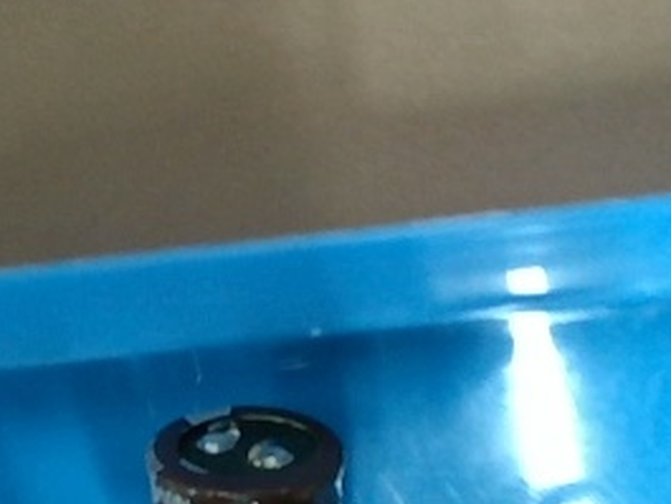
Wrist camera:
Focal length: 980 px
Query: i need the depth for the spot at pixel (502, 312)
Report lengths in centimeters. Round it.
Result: From where the picture was taken, the spot at pixel (502, 312) is about 13 cm away.
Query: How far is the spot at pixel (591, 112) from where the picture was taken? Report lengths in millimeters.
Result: The estimated depth of the spot at pixel (591, 112) from the camera is 159 mm.
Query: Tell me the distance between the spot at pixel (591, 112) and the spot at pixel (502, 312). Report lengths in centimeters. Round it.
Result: The spot at pixel (591, 112) and the spot at pixel (502, 312) are 4 cm apart.
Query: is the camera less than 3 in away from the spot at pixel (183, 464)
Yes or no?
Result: No
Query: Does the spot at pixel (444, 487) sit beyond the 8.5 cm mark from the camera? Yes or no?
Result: Yes
